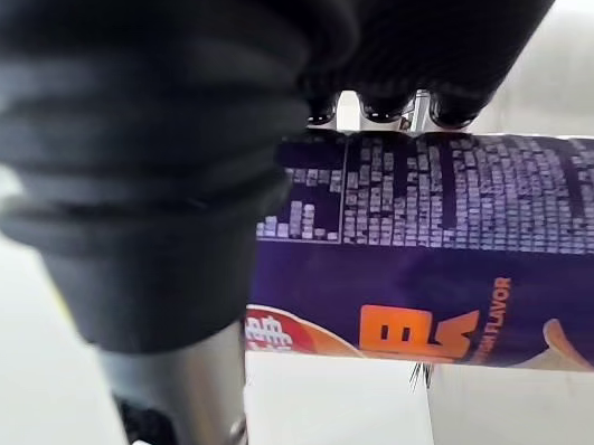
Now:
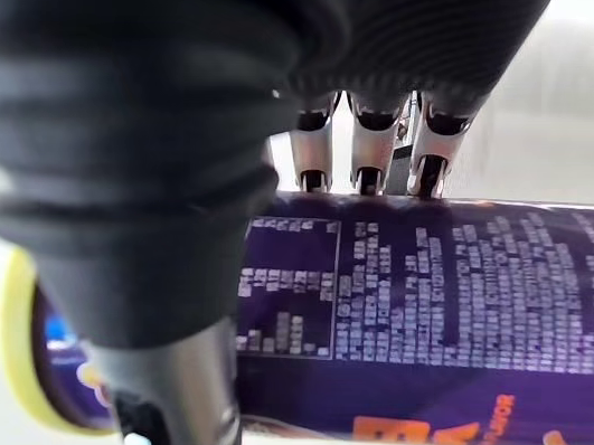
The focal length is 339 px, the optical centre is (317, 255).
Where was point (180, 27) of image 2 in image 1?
on the gripper
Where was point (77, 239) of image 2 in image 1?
on the gripper
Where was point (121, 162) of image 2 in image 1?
on the gripper
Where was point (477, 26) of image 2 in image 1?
on the gripper
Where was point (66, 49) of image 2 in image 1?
on the gripper
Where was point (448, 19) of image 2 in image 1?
on the gripper
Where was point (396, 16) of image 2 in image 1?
on the gripper
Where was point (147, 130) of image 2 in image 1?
on the gripper
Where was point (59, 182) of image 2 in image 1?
on the gripper
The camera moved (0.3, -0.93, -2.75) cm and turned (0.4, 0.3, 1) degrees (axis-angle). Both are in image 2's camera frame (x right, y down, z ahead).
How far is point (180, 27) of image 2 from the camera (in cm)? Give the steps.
Match in image 1: it moves with the camera, so can't triangulate
Depth by eye ~ 4.0 cm
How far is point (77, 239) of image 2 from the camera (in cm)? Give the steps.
Match in image 1: it moves with the camera, so can't triangulate
Depth by eye ~ 4.9 cm
